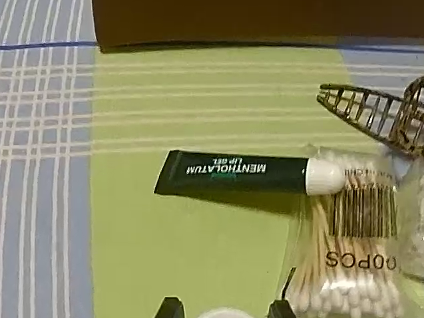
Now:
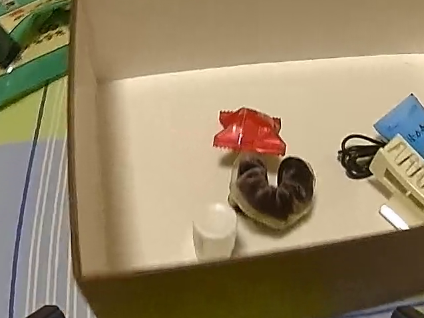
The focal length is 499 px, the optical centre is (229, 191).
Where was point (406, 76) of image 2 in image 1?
out of view
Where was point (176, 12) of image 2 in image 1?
out of view
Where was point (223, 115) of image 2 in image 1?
out of view
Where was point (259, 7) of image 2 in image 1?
out of view
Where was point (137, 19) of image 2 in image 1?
out of view
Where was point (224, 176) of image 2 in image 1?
out of view
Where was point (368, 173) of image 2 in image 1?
out of view
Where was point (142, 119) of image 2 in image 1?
out of view
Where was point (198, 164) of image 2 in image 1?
out of view
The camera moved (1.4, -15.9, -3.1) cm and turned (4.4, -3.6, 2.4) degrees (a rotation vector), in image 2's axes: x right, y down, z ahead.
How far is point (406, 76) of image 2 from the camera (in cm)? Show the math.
Match in image 1: out of view, so can't triangulate
Depth ≈ 45.7 cm
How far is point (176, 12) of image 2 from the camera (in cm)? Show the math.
Match in image 1: out of view, so can't triangulate
Depth ≈ 38.4 cm
